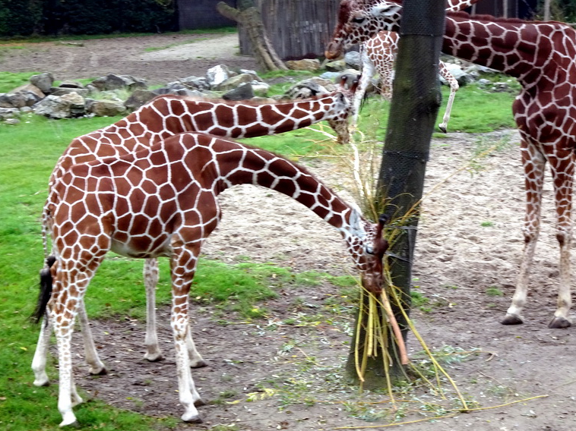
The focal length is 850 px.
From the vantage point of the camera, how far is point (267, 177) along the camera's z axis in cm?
640

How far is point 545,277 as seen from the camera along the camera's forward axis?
9.10 metres

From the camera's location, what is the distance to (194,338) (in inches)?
305

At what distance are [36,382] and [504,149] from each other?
9.60 metres

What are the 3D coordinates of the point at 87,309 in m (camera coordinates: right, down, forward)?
(-1.90, 0.89, 8.16)

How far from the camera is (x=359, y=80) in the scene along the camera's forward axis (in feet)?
28.7

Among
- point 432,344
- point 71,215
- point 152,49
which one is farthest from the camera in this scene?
point 152,49

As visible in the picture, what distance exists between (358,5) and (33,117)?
9939 mm

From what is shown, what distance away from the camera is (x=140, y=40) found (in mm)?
33454

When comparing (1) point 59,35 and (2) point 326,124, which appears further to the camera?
(1) point 59,35

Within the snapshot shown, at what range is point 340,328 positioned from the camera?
7.86 metres

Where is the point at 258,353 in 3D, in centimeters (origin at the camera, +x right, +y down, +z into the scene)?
(-25, 120, 737)

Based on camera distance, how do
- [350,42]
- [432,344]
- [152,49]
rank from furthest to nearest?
[152,49] > [350,42] > [432,344]

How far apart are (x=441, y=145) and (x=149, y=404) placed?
8.50m

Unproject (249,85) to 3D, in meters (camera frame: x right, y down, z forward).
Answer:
(-0.77, -2.61, 17.01)

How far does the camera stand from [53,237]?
6.50 meters

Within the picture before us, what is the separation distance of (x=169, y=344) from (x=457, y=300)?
2.91 m

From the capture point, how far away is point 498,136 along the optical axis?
14.6 metres

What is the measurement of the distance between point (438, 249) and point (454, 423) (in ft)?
13.3

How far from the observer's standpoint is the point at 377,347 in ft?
21.2

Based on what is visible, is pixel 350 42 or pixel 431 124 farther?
pixel 350 42

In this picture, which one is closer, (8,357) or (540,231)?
(8,357)

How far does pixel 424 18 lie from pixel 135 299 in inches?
162
